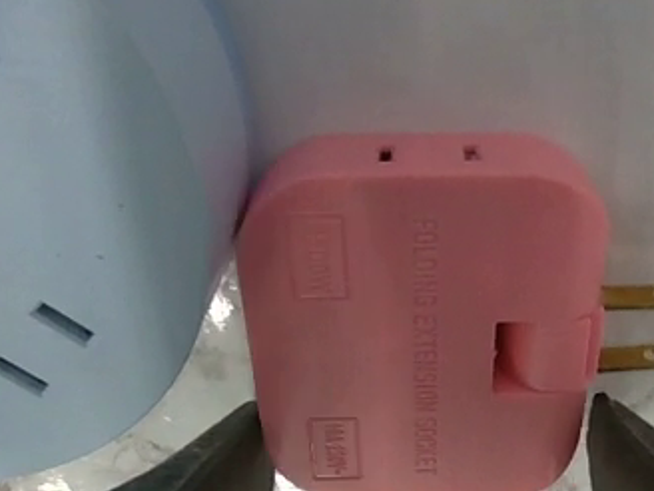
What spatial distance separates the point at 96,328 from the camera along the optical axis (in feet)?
0.360

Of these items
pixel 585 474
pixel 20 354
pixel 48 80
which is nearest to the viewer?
pixel 48 80

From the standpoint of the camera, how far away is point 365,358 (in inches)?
4.85

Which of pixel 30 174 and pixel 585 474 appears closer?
pixel 30 174

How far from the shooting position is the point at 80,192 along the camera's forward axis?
9.9 cm

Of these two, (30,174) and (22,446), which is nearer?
(30,174)

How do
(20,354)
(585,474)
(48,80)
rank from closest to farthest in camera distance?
(48,80)
(20,354)
(585,474)

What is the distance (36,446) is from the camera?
4.84 inches

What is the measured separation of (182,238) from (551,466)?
7.6 cm

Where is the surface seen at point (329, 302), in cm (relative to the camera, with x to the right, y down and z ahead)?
(0.1, 0.9, 11.9)

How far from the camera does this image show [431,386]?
4.90 inches

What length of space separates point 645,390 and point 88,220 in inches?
4.08

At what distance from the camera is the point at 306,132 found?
0.411ft

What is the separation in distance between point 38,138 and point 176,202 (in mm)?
16

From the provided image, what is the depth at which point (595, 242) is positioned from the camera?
0.366ft

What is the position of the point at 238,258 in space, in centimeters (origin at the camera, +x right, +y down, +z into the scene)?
(-1.3, 0.2, 11.8)

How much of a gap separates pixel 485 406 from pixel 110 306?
0.197 ft

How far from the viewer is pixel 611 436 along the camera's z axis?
12.4 centimetres

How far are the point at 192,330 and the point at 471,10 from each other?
0.197 ft

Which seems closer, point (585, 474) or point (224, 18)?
point (224, 18)

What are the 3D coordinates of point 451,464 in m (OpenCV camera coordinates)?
(0.022, 0.038, 0.132)

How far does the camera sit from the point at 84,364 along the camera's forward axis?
0.113 m
